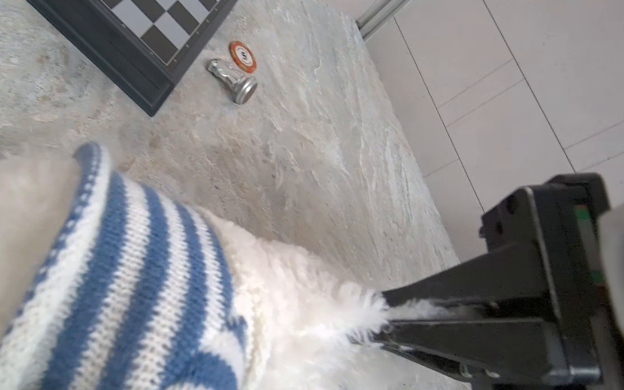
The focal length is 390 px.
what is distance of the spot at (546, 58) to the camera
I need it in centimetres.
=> 76.2
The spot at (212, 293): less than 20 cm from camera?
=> yes
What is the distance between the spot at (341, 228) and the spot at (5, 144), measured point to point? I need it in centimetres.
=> 36.5
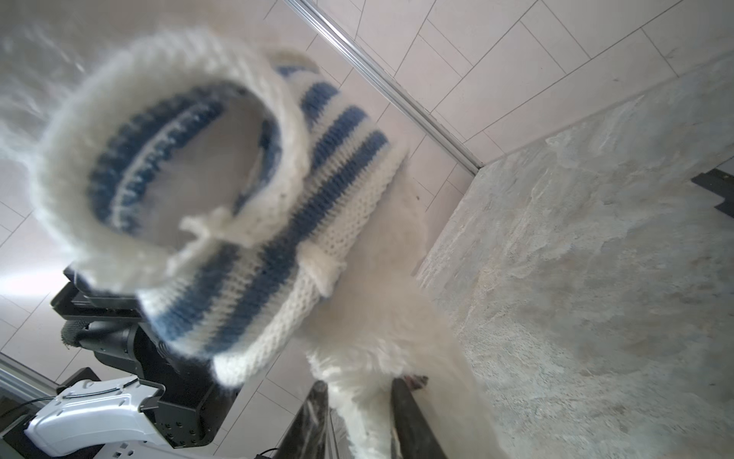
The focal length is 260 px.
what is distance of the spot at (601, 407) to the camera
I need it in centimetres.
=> 21.4
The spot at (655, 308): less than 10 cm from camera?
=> no
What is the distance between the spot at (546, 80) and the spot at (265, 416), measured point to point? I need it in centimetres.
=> 92.1
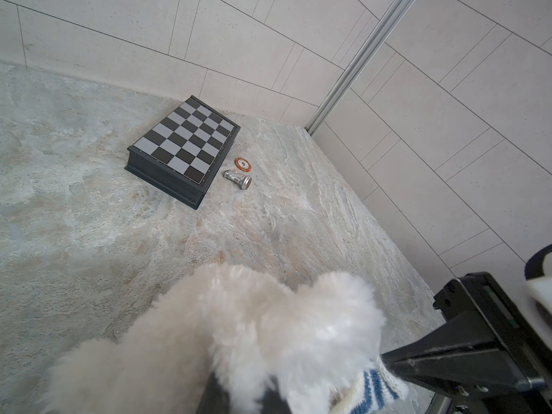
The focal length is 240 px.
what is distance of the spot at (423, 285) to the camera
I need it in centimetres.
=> 65.9
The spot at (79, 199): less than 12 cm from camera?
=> no
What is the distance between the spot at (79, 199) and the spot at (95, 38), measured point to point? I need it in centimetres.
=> 31.5
